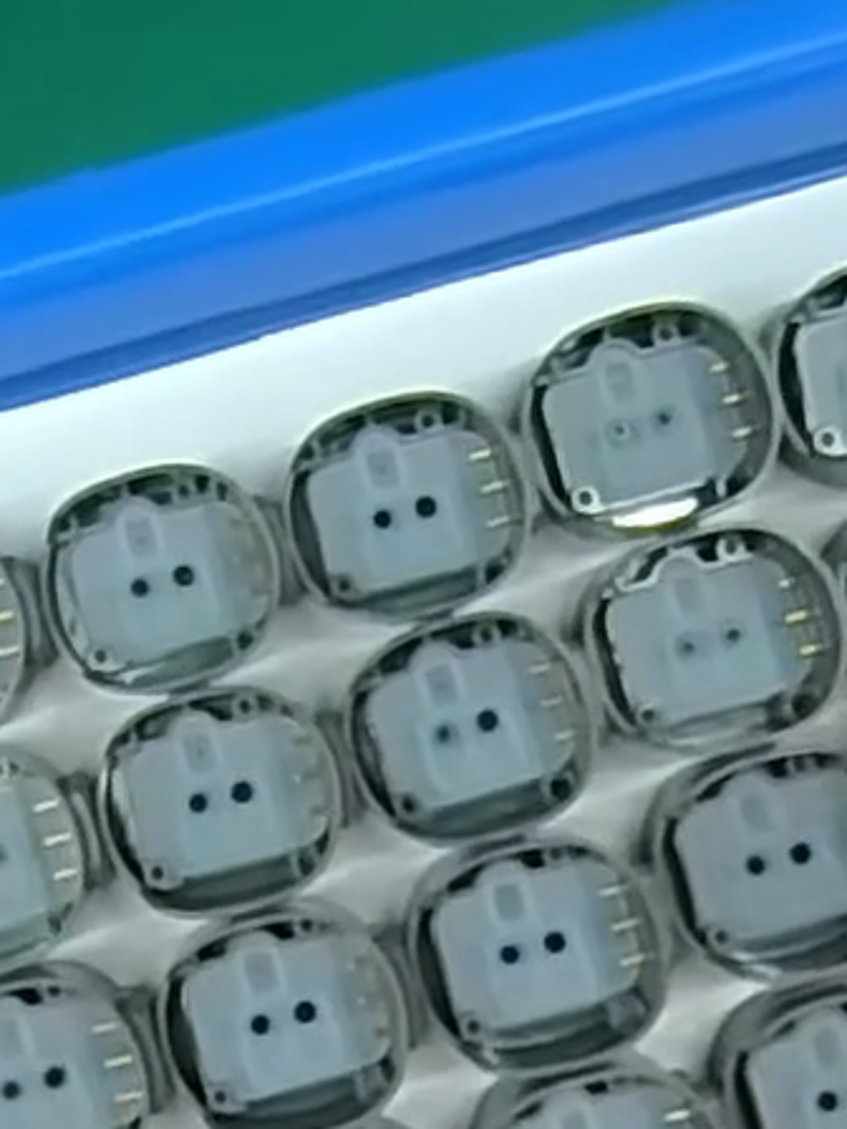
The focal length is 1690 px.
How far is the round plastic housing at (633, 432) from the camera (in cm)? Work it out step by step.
Endpoints: (525, 418), (770, 418)
Real size ≈ 2.8 cm
Size in the image = 770 − 525 = 245 px
Depth = focal length × real size ÷ size in the image = 1690 × 2.8 ÷ 245 = 19.3 cm
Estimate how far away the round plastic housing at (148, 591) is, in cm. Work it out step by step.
Endpoints: (46, 581), (282, 581)
Real size ≈ 2.7 cm
Size in the image = 282 − 46 = 236 px
Depth = focal length × real size ÷ size in the image = 1690 × 2.7 ÷ 236 = 19.3 cm
